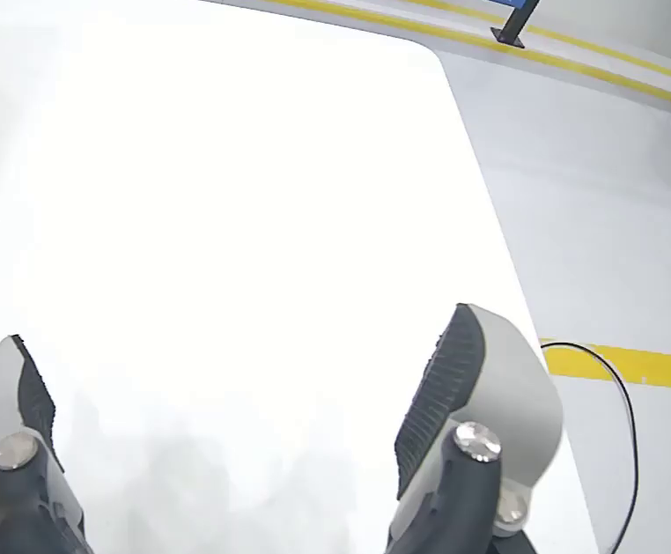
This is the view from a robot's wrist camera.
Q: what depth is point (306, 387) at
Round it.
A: 20 centimeters.
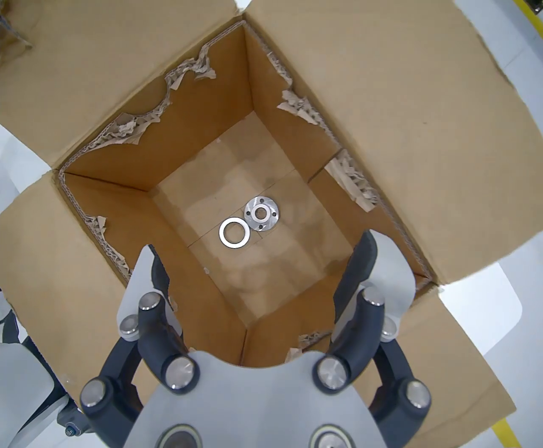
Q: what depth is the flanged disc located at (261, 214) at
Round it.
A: 34 centimeters.
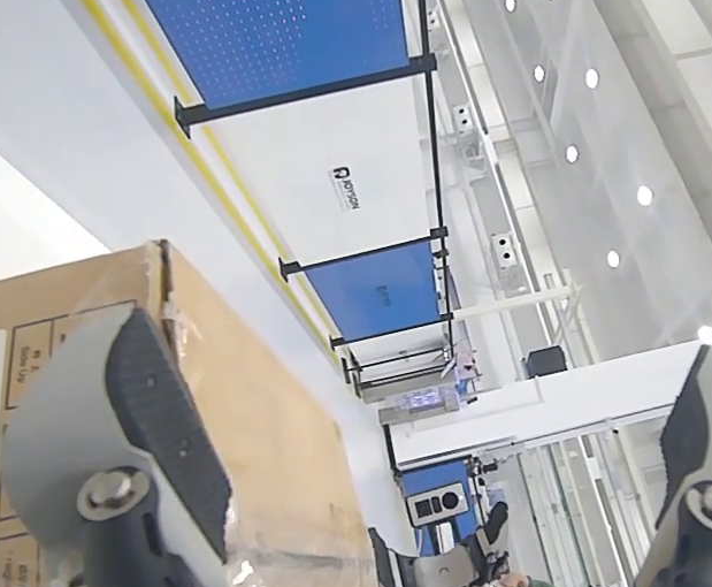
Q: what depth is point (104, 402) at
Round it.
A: 9 centimeters.
